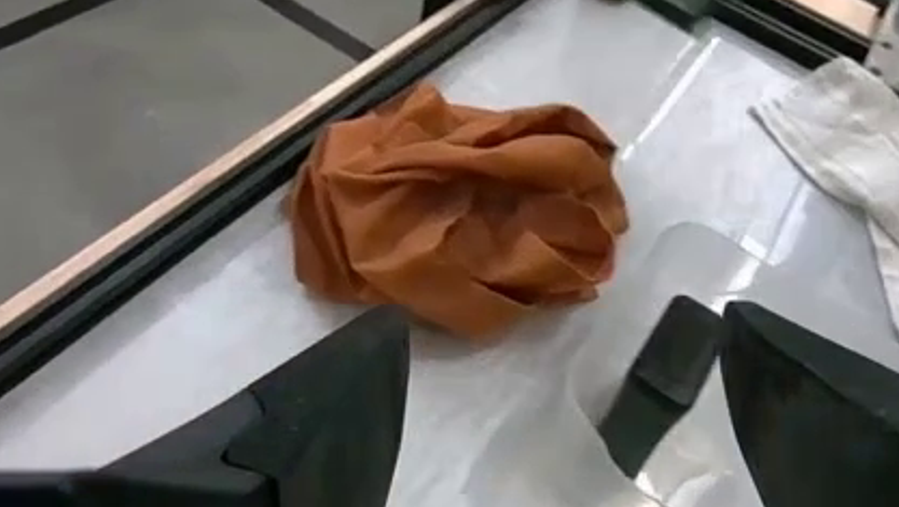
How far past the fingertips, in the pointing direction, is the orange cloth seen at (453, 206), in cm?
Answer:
26.6
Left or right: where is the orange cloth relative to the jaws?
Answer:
left
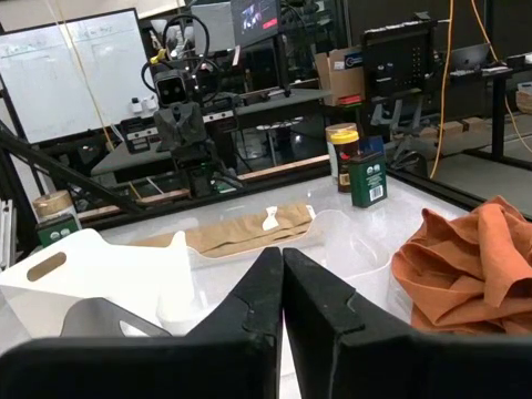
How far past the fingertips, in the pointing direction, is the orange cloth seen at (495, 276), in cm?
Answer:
14.3
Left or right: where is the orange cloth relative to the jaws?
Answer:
right
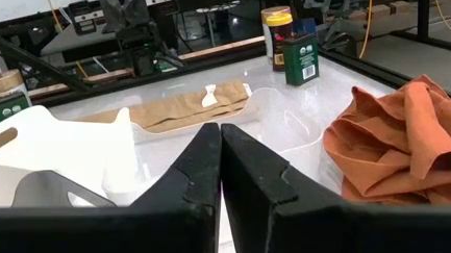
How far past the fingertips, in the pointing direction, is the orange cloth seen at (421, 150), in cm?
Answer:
14.3
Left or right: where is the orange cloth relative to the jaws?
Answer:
right
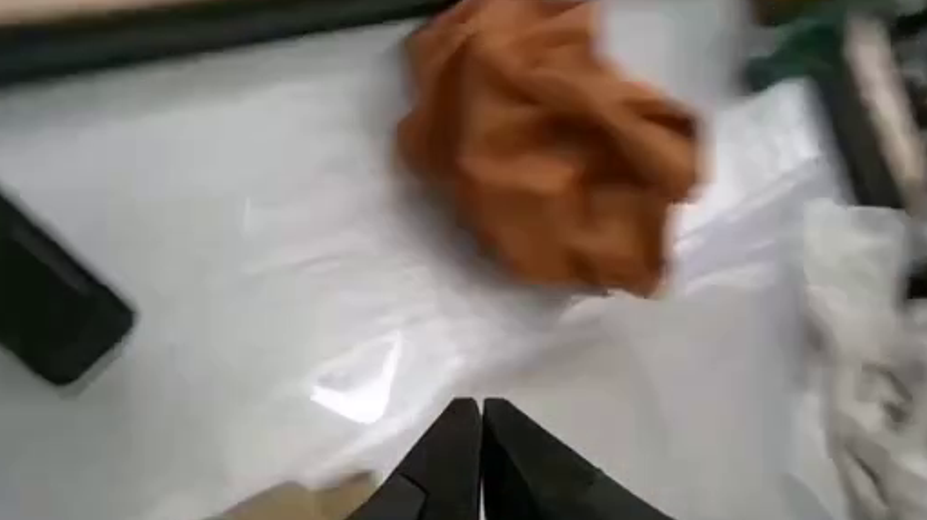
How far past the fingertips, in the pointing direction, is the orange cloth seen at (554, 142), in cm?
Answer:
21.4
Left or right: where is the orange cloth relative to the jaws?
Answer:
right
